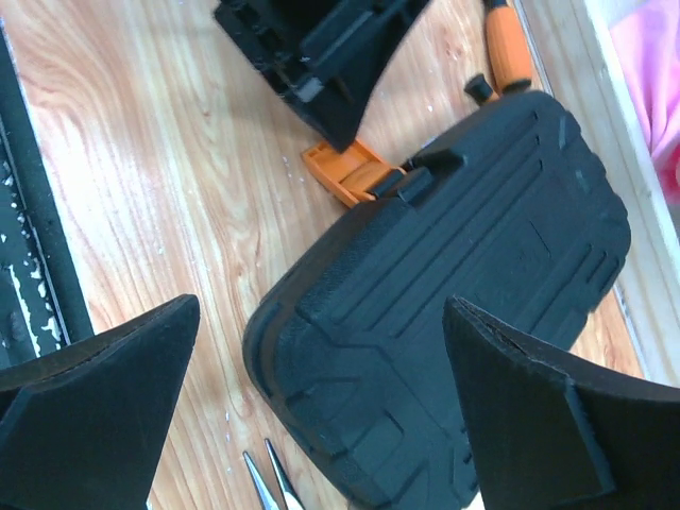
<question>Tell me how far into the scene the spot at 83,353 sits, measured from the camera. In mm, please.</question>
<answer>It's about 90 mm away.</answer>
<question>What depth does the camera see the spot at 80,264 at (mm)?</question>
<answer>The spot at 80,264 sits about 193 mm away.</answer>
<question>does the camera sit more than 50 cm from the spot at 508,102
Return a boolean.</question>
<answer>False</answer>
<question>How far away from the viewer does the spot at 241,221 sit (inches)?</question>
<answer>9.0 in from the camera.</answer>
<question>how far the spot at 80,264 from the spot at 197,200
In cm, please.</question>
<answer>~6.3 cm</answer>
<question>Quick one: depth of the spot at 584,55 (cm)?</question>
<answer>Roughly 31.6 cm.</answer>
